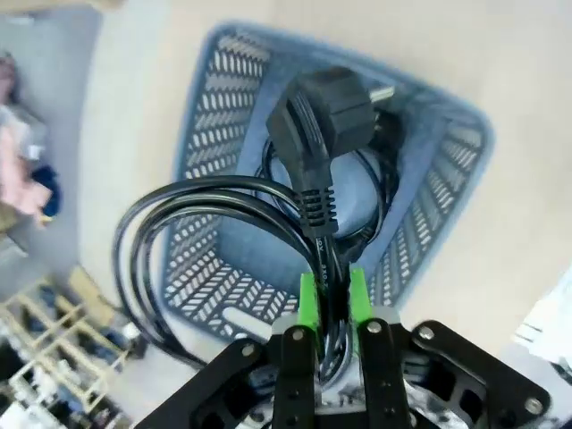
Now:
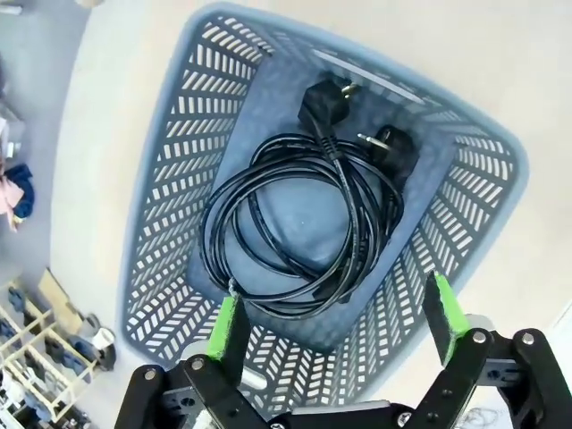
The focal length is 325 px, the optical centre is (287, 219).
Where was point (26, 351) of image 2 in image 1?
[58, 345]
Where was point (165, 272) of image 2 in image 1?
[198, 245]
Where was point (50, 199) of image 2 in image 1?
[77, 196]
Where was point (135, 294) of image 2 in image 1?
[173, 264]
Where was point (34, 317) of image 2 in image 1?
[66, 311]
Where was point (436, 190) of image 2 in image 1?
[431, 160]
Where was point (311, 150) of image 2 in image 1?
hidden
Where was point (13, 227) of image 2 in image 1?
[42, 226]
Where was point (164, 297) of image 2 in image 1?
[197, 268]
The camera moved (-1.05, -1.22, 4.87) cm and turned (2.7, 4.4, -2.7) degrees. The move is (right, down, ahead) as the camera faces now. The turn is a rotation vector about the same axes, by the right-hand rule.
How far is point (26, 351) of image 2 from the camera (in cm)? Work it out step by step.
Same point in image 1: (58, 345)
Lens distortion: too large to triangulate
Estimated depth: about 177.1 cm
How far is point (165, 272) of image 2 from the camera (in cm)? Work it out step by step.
Same point in image 1: (198, 245)
Lens distortion: too large to triangulate
Estimated depth: about 32.3 cm
